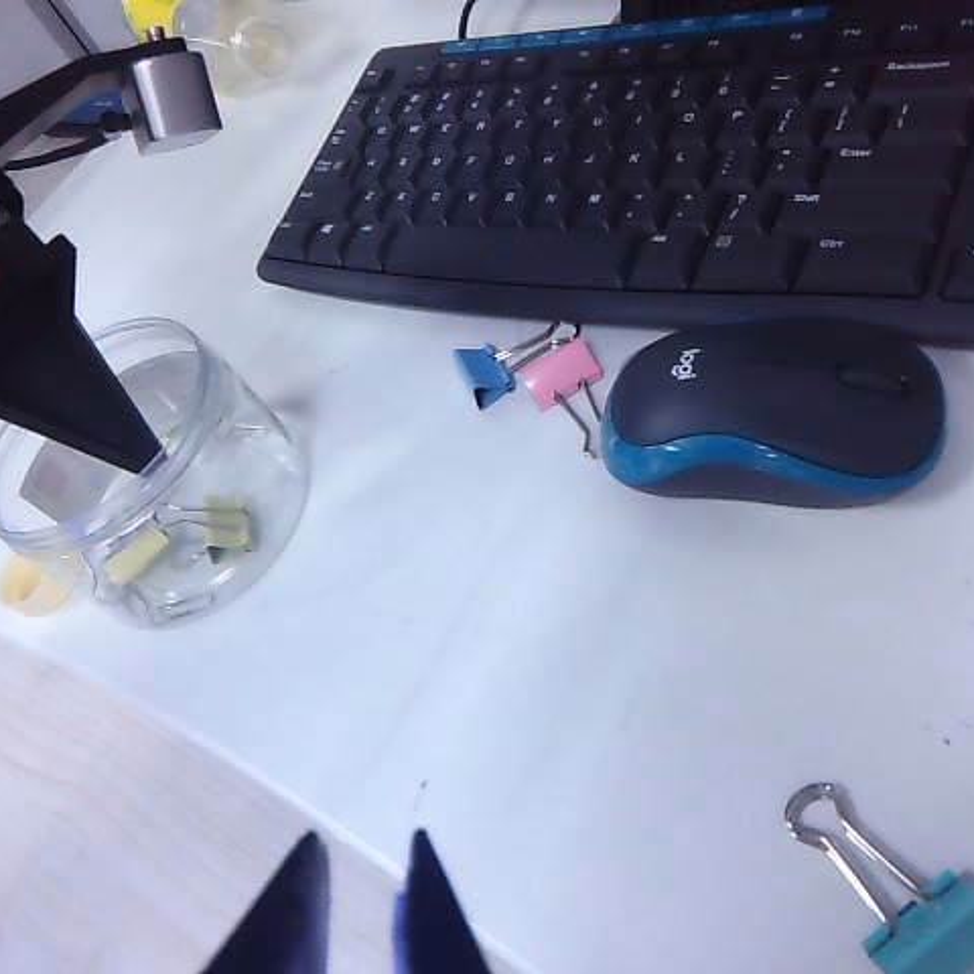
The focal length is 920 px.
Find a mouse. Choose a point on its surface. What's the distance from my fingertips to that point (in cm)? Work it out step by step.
Where the fingertips would meet: at (371, 843), depth ~ 9.6 cm
Mouse: at (776, 410), depth ~ 25.7 cm
Ahead = object depth - fingertip depth = 25.7 - 9.6 = 16.1 cm
Right of the fingertips ~ 9.7 cm
Down from the fingertips ~ -5.8 cm
Total distance = sqrt(ahead**2 + right**2 + down**2) = sqrt(16.1**2 + 9.7**2 + (-5.8)**2) = 19.7 cm
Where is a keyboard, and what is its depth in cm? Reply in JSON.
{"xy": [690, 153], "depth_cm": 34.2}
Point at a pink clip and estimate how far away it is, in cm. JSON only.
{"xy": [528, 374], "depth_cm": 34.1}
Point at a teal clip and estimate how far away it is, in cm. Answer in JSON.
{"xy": [944, 930], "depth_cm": 19.1}
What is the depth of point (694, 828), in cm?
23.5
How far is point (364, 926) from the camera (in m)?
0.315
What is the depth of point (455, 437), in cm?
34.8
